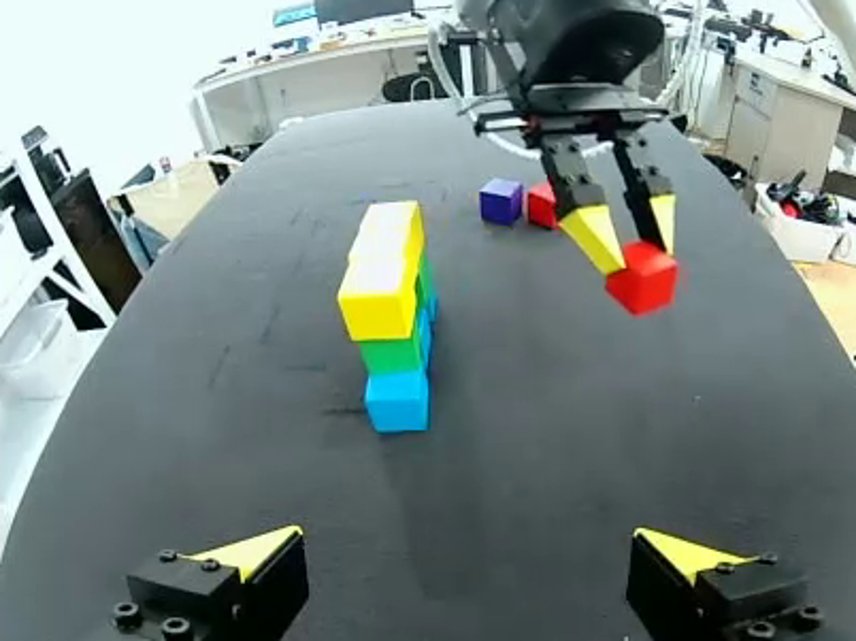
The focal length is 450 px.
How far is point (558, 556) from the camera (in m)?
0.204
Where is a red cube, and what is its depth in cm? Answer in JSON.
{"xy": [646, 286], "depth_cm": 23.0}
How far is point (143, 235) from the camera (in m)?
1.163
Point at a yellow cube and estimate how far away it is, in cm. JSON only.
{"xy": [375, 297], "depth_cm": 20.3}
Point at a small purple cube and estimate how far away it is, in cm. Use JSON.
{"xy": [499, 201], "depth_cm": 37.9}
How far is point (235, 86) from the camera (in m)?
2.447
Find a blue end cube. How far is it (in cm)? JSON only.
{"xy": [394, 395], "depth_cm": 23.7}
